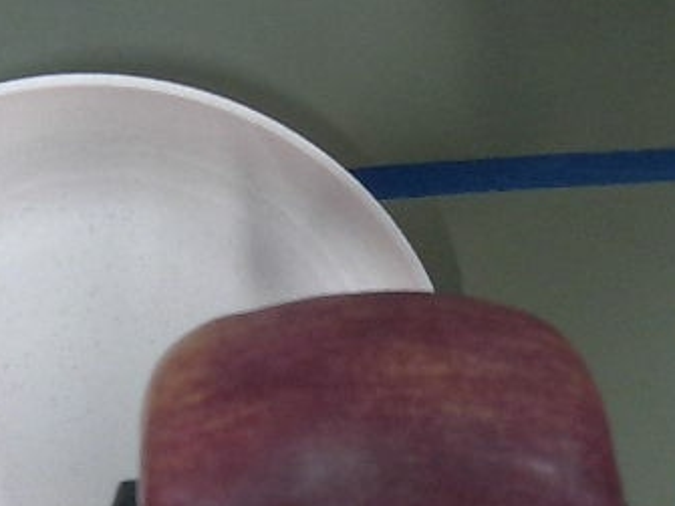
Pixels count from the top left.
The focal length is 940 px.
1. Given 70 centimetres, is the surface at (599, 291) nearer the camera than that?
yes
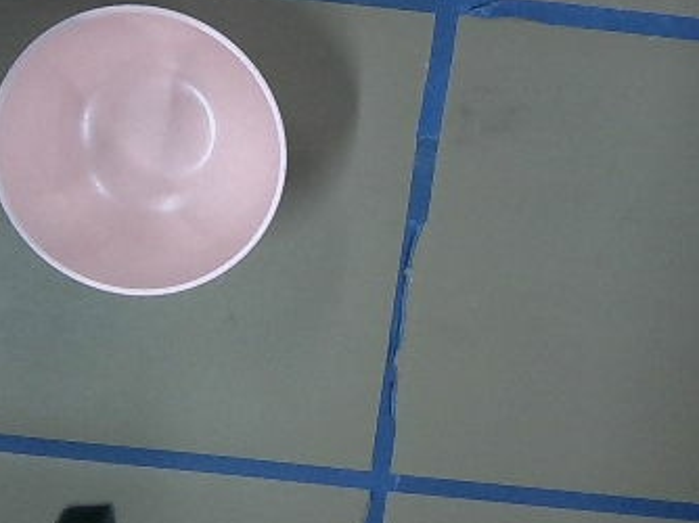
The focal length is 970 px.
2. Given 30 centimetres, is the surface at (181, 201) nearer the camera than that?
no
